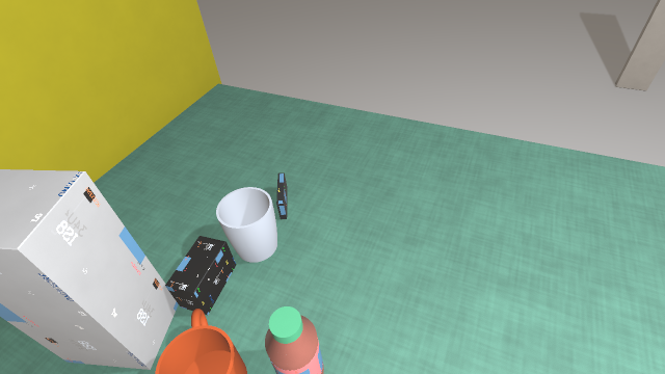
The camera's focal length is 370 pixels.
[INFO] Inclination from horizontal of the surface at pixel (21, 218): 0°
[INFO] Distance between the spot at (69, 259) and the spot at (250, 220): 26.6 centimetres
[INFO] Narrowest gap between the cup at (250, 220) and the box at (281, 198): 2.2 centimetres
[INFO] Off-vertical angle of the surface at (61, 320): 0°
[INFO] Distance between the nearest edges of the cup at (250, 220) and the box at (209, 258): 0.6 centimetres
